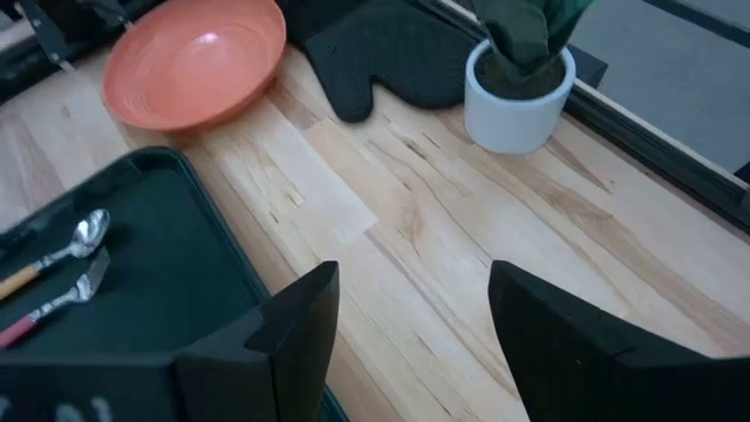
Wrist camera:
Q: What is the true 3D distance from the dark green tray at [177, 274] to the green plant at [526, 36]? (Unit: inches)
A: As the crow flies, the dark green tray at [177, 274] to the green plant at [526, 36] is 15.1 inches.
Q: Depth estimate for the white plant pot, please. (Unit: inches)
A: In this image, the depth of the white plant pot is roughly 14.2 inches.
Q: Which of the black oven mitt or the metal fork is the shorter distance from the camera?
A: Checking the black oven mitt against the metal fork, the one with less depth is the metal fork.
